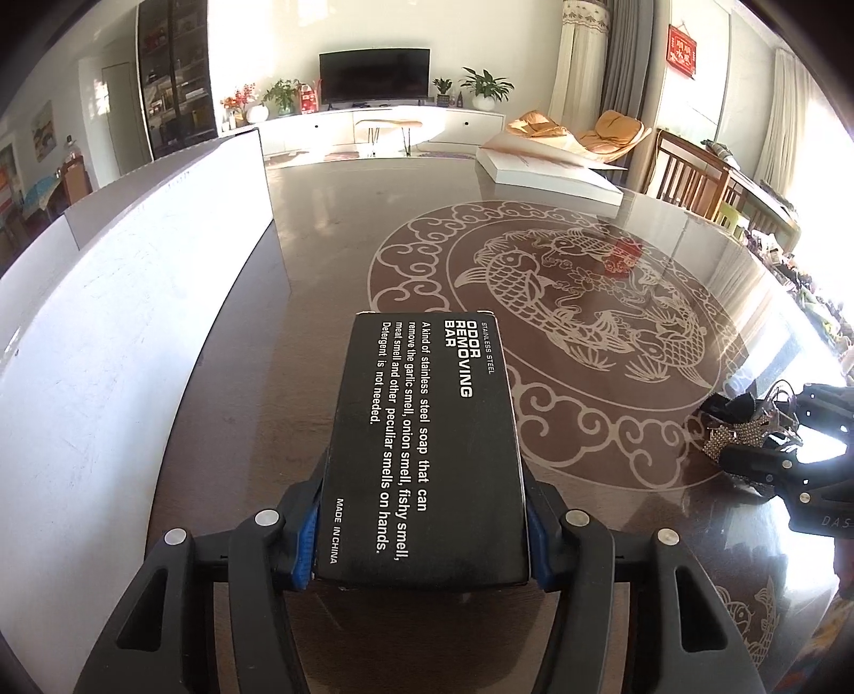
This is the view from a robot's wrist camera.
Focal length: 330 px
Question: Give me the width of the black box, please. Report lengths in mm.
Answer: Probably around 55 millimeters.

